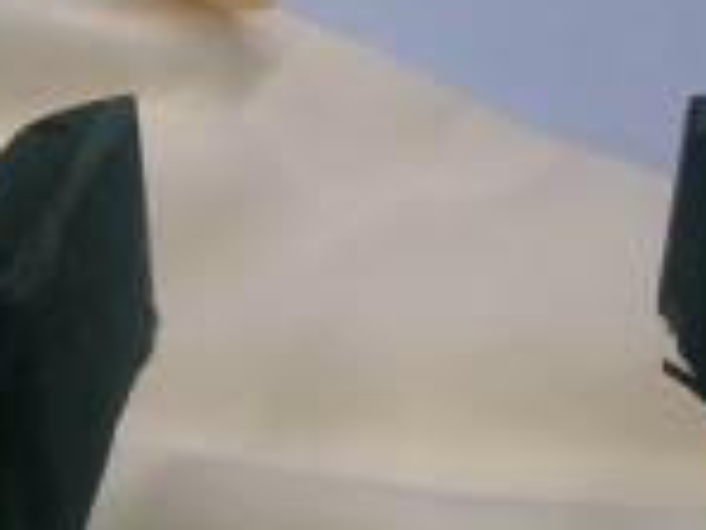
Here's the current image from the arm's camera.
Q: Find the distance between the spot at (426, 159) and the camera. Measure in meters. Digits only.
A: 0.238
Q: From where this photo was taken, how far away is the spot at (622, 145), in meters? Digits only.
A: 0.262
Q: How far does the spot at (45, 317) lie from the point of view of this shot, in meters? Digits only.
A: 0.083
